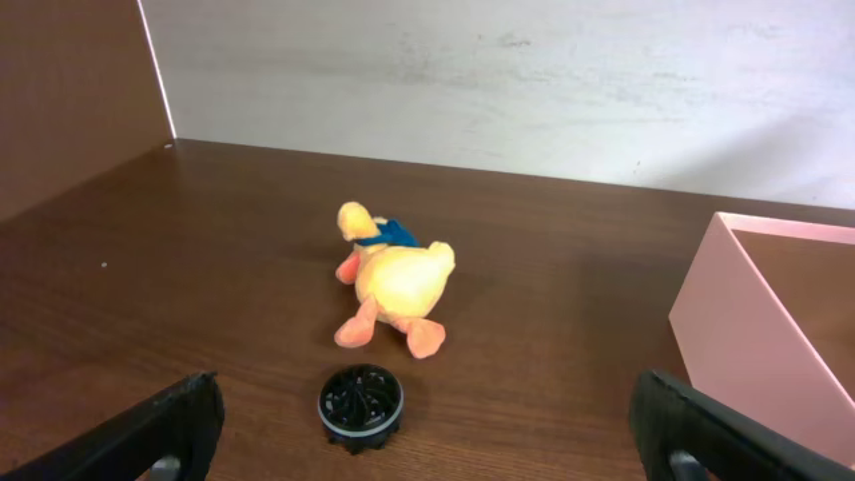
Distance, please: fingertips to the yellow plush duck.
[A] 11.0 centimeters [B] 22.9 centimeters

B

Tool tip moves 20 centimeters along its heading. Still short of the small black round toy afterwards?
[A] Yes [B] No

B

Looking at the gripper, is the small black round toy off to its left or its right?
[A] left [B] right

A

